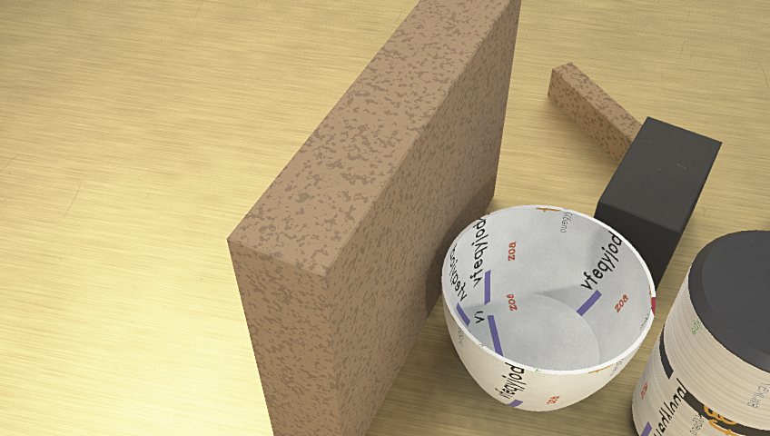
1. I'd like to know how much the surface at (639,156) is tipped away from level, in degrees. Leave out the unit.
0
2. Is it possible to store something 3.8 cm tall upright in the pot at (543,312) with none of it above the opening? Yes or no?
Yes.
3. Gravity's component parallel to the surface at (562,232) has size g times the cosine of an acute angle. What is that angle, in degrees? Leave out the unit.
7
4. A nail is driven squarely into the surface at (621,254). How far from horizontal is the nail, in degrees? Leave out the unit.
5
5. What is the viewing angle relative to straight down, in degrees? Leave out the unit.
42
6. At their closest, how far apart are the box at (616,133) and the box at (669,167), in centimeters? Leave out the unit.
0.7
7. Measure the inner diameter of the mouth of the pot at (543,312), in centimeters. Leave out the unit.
9.8
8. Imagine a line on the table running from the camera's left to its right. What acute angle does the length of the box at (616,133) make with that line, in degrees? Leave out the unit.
62
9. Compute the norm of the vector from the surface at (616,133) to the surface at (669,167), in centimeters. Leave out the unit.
8.1
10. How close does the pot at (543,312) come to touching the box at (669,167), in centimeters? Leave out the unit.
1.5
